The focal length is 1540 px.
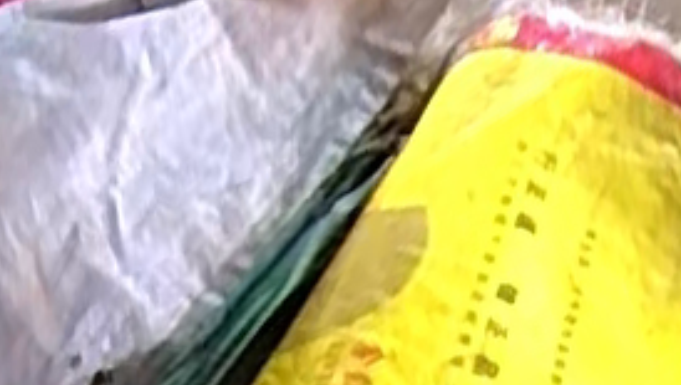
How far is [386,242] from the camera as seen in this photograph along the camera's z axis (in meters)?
0.881

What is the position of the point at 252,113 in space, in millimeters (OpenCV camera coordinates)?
(-59, -53, 1020)

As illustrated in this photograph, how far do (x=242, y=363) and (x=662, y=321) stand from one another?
234mm

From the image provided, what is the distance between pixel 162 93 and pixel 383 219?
184 mm

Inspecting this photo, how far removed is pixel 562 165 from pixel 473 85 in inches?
3.87

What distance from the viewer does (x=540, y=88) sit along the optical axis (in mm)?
968

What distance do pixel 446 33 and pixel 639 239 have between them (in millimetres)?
268

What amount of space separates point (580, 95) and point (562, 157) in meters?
0.054

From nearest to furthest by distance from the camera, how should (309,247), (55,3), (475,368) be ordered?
(475,368)
(309,247)
(55,3)

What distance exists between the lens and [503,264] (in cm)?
86.8

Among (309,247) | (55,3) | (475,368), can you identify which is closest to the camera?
(475,368)

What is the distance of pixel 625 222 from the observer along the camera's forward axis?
915 millimetres

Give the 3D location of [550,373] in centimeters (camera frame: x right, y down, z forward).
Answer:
(11.1, 9.6, 82.0)

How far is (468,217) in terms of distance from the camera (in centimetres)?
87.7

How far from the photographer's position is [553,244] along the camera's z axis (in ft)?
2.906

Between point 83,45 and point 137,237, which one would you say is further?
point 83,45

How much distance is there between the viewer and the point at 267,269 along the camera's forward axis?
0.891 m

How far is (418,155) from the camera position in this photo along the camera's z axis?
0.949m

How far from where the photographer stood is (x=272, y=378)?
0.817m

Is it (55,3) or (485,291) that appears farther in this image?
(55,3)

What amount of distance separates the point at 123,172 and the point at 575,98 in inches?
11.10

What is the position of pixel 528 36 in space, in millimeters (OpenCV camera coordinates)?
(123, -103, 1028)

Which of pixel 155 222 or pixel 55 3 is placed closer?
pixel 155 222
